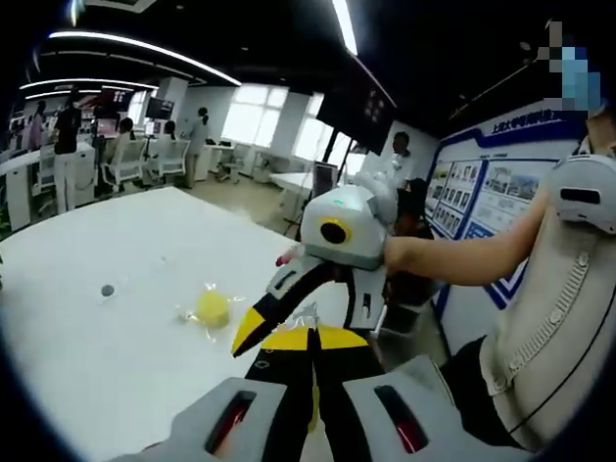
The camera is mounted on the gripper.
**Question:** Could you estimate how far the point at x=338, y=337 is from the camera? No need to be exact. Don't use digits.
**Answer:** Nine centimetres.

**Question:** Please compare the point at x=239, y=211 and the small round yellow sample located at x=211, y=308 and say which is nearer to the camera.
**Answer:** The small round yellow sample located at x=211, y=308.

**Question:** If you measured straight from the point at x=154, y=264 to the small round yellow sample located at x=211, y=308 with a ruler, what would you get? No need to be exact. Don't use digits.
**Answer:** Twenty-five centimetres.

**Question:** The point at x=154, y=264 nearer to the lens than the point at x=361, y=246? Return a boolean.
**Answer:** False

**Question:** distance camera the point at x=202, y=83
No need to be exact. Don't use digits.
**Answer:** Four hundred sixty-nine centimetres.

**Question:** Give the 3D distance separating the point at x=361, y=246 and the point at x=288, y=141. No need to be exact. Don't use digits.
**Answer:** Five hundred twenty centimetres.

